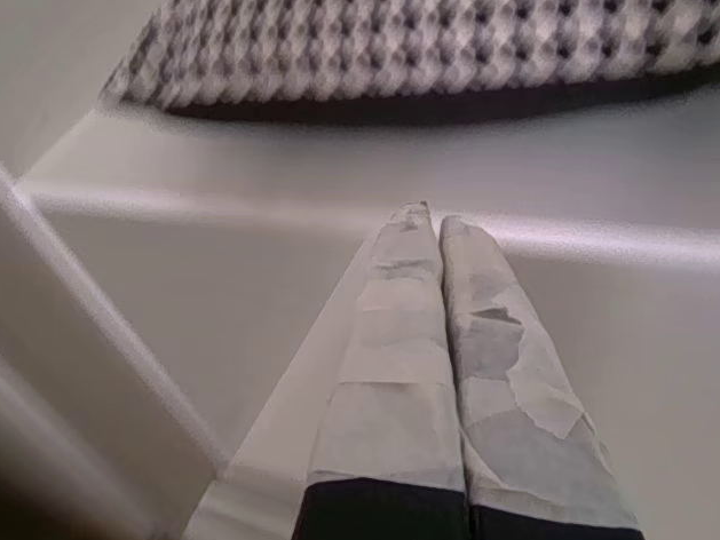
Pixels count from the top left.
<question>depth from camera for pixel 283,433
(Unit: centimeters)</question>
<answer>Its depth is about 93.8 cm.</answer>
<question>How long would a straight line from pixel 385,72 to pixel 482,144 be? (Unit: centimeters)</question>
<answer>About 8.3 cm, straight-line.</answer>
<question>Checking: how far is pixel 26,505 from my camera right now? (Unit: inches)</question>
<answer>Estimated at 40.7 in.</answer>
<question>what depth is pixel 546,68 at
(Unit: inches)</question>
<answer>It's roughly 14.2 in from the lens.</answer>
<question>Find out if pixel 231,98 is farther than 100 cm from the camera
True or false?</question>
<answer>false</answer>
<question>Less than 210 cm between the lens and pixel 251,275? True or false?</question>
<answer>true</answer>
